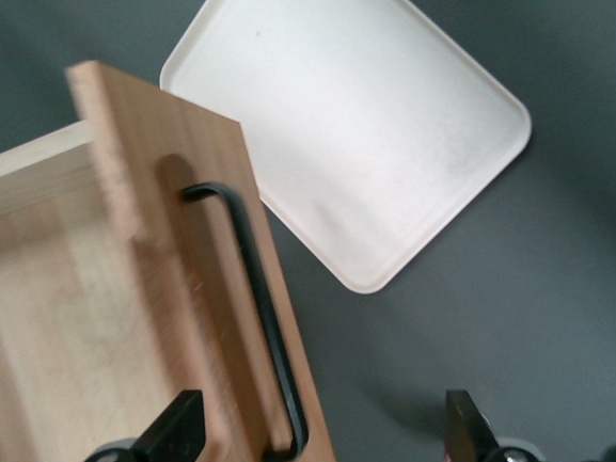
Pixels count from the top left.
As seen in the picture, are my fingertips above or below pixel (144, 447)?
above
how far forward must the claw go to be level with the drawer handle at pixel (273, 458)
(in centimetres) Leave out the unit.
4.1
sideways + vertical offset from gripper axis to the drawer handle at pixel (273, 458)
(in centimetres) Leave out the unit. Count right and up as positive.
[-2.6, -5.2]
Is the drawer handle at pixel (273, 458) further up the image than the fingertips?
no
